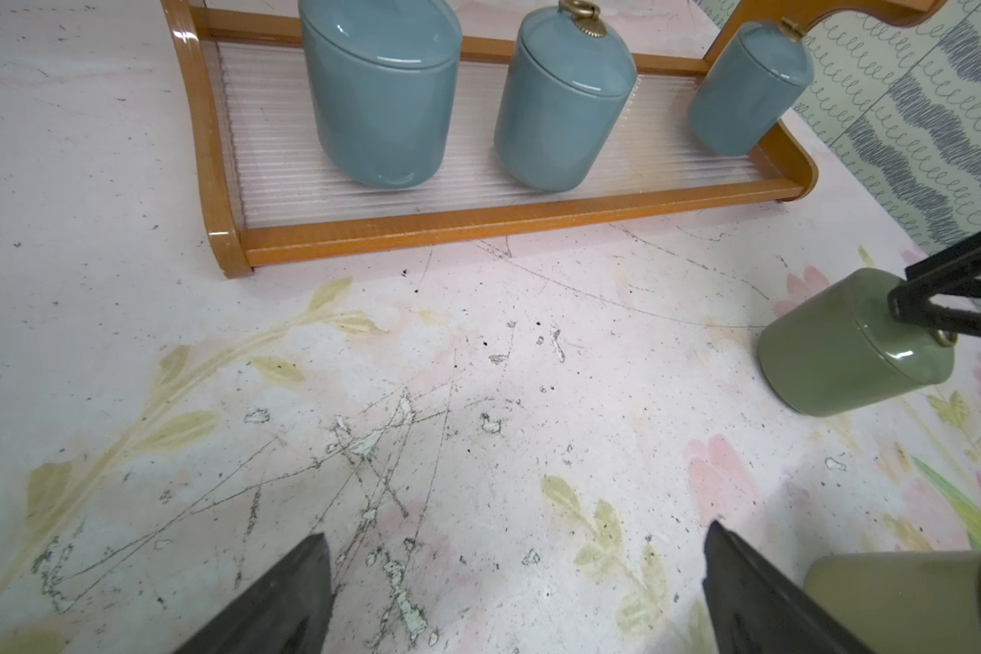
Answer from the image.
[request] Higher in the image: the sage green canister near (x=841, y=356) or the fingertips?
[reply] the sage green canister near (x=841, y=356)
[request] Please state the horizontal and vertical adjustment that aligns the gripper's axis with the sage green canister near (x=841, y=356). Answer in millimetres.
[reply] 198 right, 31 down
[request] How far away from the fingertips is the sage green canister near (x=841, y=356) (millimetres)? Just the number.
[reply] 248
